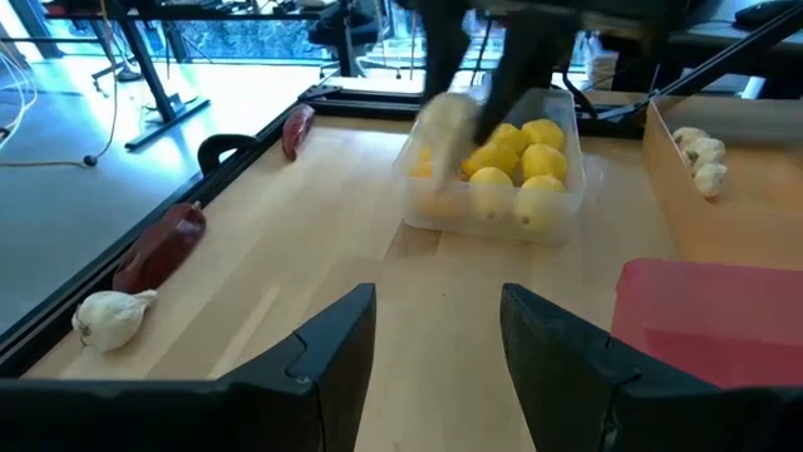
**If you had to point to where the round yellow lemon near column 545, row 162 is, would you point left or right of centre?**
right

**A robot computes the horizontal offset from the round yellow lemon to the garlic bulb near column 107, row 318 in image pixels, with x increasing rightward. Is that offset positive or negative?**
negative

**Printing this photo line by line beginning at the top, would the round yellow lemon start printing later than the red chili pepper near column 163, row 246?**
no

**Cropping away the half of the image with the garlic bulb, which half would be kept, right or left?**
right

